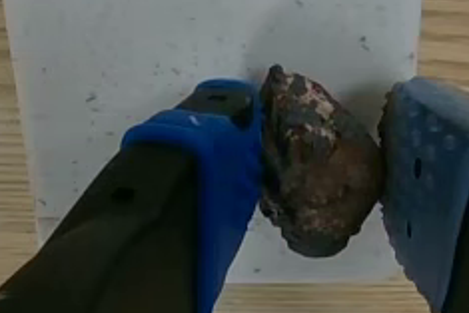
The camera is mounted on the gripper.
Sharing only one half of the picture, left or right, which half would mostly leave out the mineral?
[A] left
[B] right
A
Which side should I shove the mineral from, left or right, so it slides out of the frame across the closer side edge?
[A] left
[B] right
A
